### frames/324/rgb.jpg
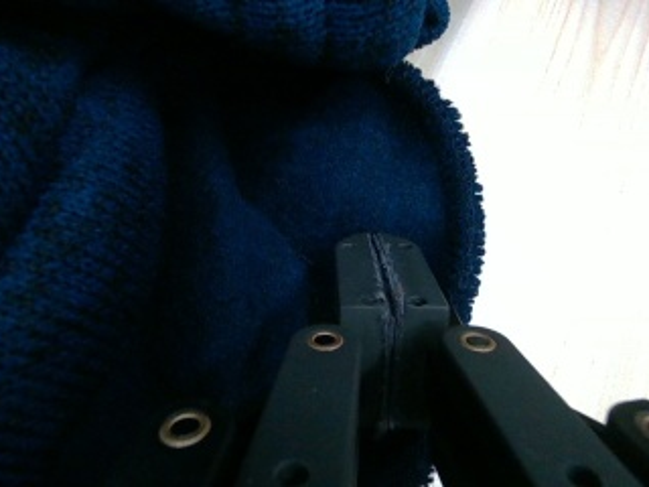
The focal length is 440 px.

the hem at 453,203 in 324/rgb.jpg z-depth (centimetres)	11
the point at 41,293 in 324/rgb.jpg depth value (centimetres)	7
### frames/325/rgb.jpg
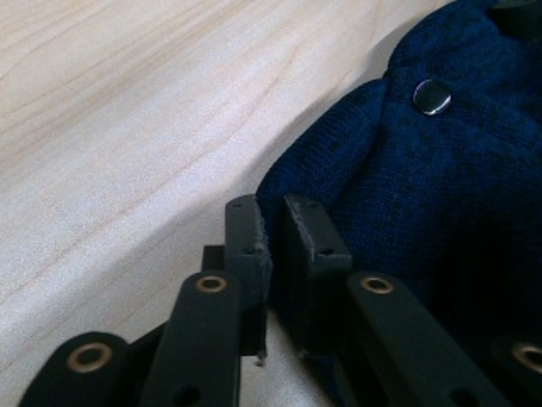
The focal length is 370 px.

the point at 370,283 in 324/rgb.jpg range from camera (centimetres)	8
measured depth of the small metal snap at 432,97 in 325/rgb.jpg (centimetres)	11
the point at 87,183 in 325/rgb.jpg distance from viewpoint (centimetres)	11
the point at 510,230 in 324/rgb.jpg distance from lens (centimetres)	13
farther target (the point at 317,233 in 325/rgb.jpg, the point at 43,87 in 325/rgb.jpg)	point at 43,87 in 325/rgb.jpg
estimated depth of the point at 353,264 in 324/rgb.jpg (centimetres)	9
